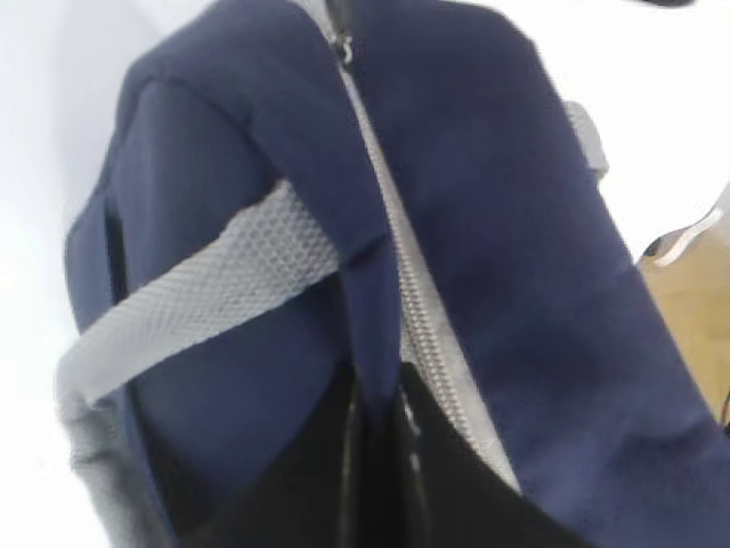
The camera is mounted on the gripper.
Q1. Are the camera and the point at [17, 89] separated by more than 500 millimeters?
A1. nope

Q2. Are the camera and the point at [400, 427] separated by more than 40 millimeters?
A2. yep

Q3. Are the camera and the point at [105, 39] separated by more than 600 millimeters?
A3. nope

Q4. Are the camera and the point at [297, 477] separated by more than 100 millimeters?
A4. nope

Q5. Are the camera and the point at [62, 311] separated by more than 400 millimeters?
A5. nope

